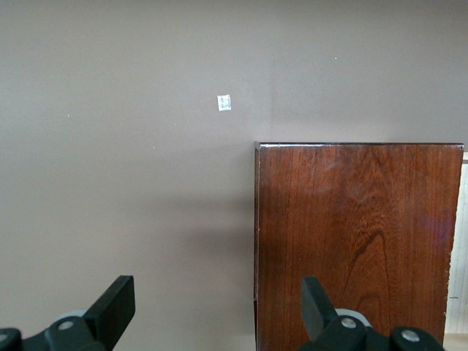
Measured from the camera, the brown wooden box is 14.4 inches away.
